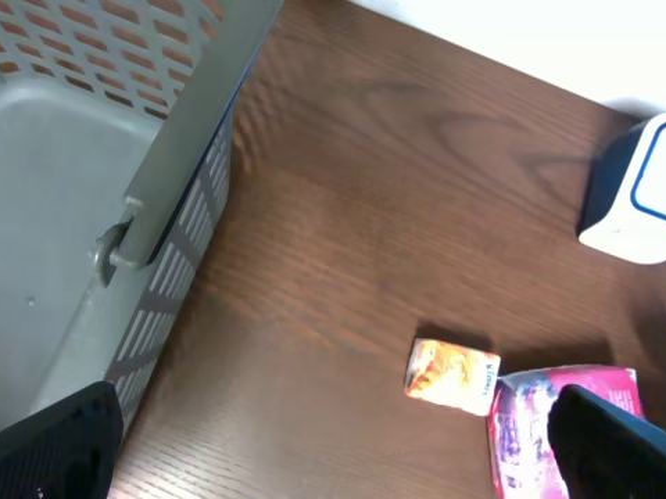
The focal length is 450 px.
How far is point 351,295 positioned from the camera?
1.405ft

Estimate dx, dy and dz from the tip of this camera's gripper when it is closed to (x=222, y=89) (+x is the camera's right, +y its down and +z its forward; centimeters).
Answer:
(-4.8, -10.5, 10.5)

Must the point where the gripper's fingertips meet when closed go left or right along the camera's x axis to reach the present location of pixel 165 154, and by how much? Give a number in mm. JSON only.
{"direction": "left", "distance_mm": 69}

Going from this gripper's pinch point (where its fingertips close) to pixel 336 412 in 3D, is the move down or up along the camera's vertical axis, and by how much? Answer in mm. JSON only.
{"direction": "down", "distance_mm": 113}

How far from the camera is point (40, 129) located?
15.31 inches

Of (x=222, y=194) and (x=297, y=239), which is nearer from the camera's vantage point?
(x=222, y=194)

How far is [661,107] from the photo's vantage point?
0.47 meters

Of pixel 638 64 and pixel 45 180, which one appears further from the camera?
pixel 638 64

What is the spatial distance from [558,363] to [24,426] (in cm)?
46.4

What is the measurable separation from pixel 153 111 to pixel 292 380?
0.889 feet

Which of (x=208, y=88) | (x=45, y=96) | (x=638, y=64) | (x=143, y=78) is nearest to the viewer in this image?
(x=208, y=88)

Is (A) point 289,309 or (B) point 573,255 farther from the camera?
(B) point 573,255

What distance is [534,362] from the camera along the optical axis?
43.7cm

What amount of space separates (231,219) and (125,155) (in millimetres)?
107

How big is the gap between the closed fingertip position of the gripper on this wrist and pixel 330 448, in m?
0.34

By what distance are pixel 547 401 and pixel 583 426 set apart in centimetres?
33.6

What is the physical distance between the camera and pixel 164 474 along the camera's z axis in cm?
37.9

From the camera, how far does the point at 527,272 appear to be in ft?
1.49

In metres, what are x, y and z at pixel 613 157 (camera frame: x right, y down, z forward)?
(0.283, -0.093, 0.452)

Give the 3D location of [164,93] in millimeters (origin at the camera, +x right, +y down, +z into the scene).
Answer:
(-137, -126, 363)

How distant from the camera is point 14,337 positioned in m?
0.35

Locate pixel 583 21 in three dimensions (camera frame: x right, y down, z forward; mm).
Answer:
(229, -209, 410)

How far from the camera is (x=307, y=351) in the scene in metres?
0.41

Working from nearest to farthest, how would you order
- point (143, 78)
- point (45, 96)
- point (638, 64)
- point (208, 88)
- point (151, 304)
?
point (208, 88) → point (151, 304) → point (143, 78) → point (45, 96) → point (638, 64)

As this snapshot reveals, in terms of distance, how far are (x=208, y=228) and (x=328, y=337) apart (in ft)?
0.48

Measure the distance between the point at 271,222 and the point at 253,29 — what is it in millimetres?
239

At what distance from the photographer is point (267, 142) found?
0.45 meters
